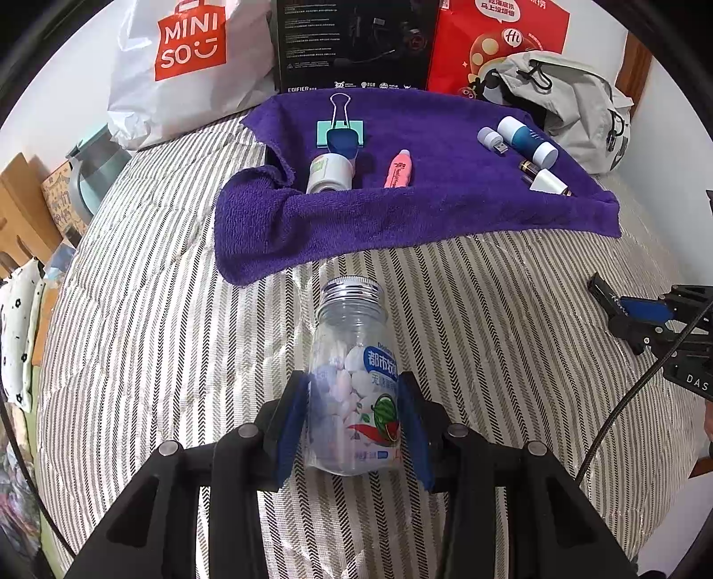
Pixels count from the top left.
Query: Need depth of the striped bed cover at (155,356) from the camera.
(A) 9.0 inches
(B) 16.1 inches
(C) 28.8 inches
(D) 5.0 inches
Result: (D)
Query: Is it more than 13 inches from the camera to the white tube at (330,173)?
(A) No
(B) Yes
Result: (A)
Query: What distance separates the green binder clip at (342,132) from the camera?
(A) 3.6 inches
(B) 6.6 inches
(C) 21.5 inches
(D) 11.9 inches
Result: (B)
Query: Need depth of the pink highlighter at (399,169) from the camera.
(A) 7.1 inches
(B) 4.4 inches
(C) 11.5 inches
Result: (A)
